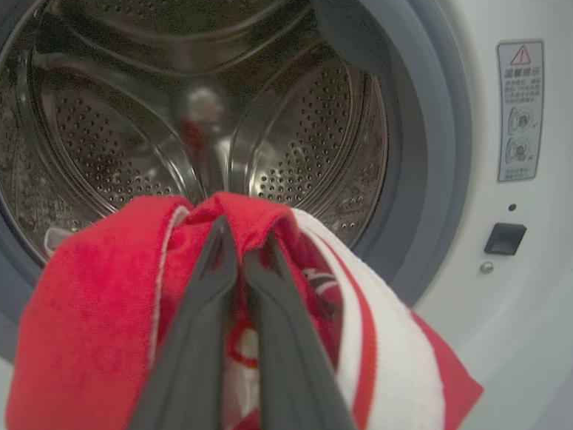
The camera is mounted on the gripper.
Please give distance of the perforated steel drum at (175, 89) from the warning label at (520, 56). [inches] Tell me briefly. Around 16.8 inches, point to point.
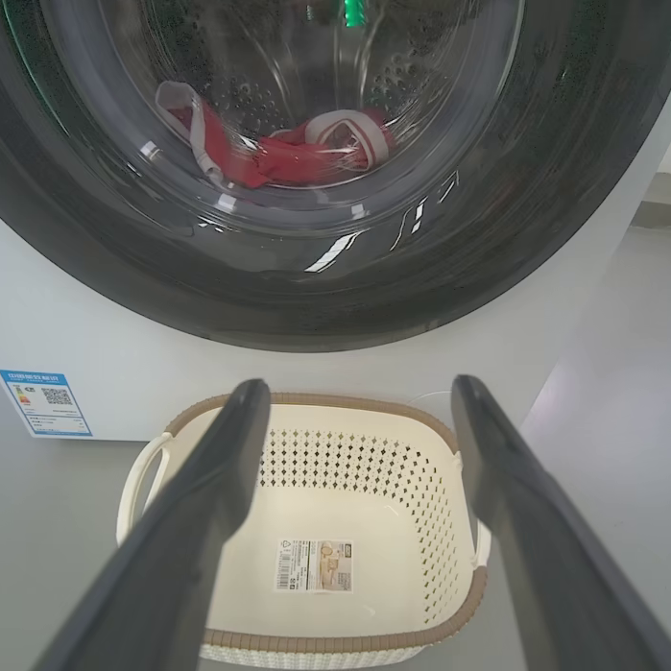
Please give distance of the basket at (357, 494) from the paper label at (315, 566). [inches] Tell me briefly. Around 3.8 inches, point to point.
